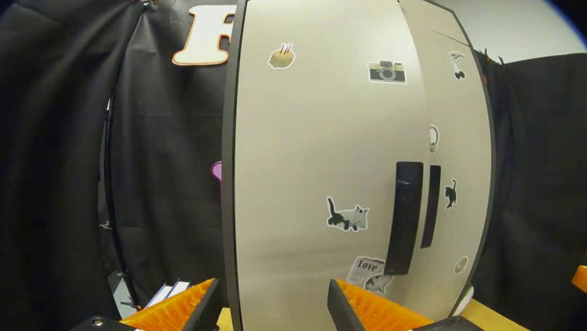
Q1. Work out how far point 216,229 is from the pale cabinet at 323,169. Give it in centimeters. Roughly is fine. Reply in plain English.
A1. My estimate is 50 centimeters.

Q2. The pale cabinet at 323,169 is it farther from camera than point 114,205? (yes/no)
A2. No

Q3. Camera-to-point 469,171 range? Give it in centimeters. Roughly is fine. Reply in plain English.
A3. Its depth is about 34 centimeters.

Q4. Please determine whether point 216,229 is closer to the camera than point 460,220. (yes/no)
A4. No

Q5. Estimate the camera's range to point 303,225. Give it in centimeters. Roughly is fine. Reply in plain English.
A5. I'd say 29 centimeters.

